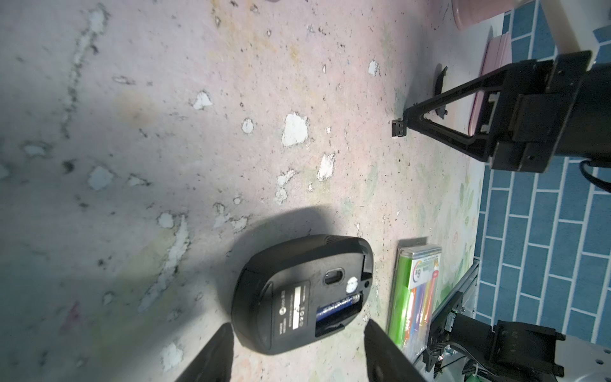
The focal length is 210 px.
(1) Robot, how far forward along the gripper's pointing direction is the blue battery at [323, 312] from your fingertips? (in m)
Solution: about 0.021 m
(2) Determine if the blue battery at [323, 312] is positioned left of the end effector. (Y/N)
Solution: N
